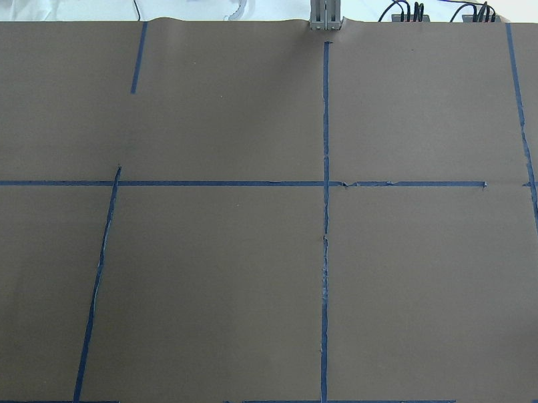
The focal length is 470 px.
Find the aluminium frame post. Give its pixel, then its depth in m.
(324, 14), 0.990 m
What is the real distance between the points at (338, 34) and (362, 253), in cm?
50.8
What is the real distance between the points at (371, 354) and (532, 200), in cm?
42.6
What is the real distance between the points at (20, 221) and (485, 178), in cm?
87.5
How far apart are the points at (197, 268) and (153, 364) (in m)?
0.175
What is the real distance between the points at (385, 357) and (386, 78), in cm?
57.4
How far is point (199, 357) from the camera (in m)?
0.782
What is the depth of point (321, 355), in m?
0.783
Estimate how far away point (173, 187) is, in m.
0.891
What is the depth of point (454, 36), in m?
1.028
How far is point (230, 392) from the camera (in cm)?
76.3
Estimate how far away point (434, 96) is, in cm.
97.5
